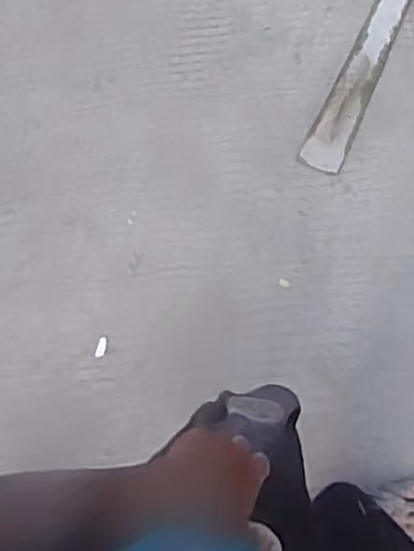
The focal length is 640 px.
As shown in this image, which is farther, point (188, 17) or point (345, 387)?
point (188, 17)

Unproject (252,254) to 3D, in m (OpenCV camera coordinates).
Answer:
(0.102, -0.053, 1.400)

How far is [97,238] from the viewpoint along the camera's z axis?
148.7 centimetres

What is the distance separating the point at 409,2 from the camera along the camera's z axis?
1.427 meters

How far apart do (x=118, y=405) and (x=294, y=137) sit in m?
0.671

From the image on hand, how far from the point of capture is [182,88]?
1498 millimetres

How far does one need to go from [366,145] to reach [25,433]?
91.8 cm

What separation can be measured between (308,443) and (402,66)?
2.792ft

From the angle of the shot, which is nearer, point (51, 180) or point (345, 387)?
point (345, 387)

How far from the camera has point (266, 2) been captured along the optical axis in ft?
4.933

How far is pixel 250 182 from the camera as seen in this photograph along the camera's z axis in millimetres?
1438

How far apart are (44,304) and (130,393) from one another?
0.285 m

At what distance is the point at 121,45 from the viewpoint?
1.540 metres

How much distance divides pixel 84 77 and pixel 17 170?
27.2 centimetres

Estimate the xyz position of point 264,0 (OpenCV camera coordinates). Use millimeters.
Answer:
(139, -696, 1506)

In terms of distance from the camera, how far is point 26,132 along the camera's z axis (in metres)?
1.571

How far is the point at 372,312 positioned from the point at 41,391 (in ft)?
2.269

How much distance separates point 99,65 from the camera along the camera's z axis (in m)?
1.545

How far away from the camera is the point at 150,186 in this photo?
1484 mm

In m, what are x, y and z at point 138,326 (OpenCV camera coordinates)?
(-0.135, 0.093, 1.413)
